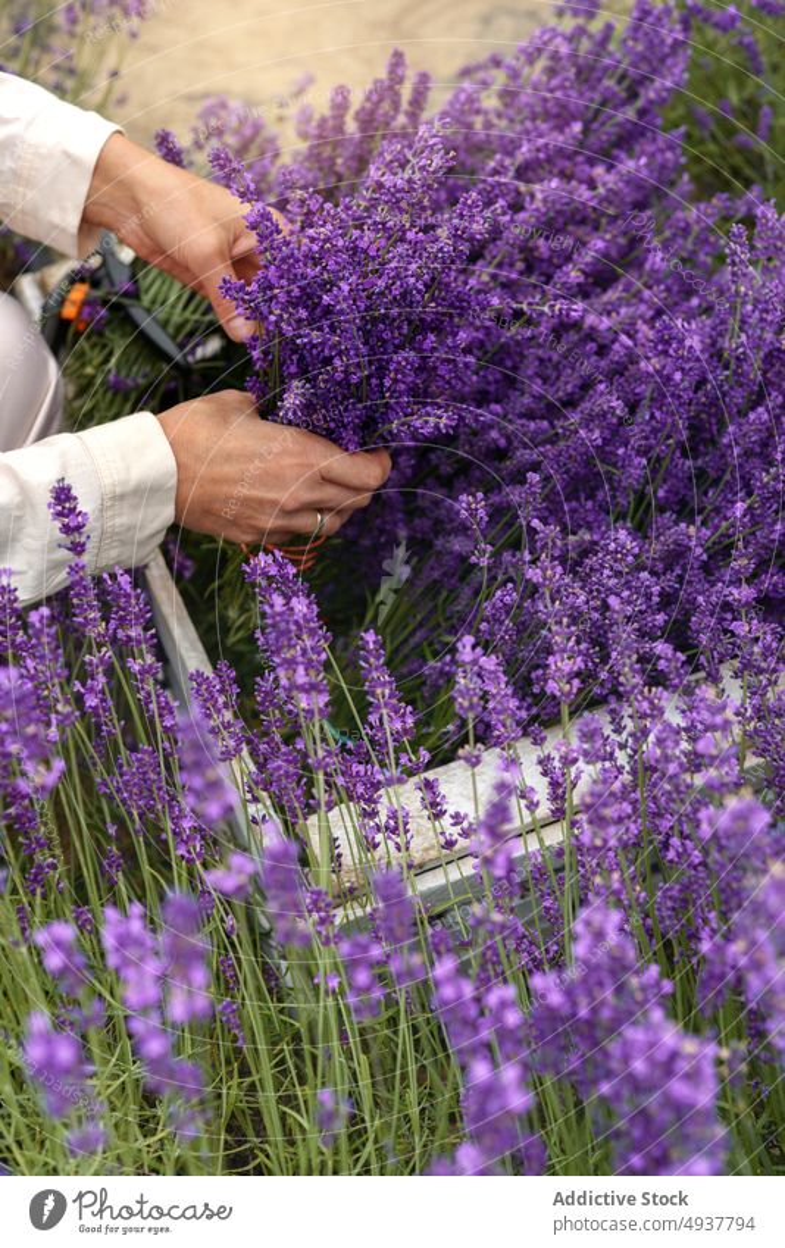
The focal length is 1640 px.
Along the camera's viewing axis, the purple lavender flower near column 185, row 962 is 0.750 meters out.
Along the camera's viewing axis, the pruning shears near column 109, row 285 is 1.289 meters out.
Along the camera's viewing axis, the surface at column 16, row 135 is 1.126 meters out.
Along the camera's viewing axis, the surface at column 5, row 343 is 1.116 meters out.
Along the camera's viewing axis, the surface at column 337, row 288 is 0.955 meters out.
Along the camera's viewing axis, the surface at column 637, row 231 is 1.168 meters out.
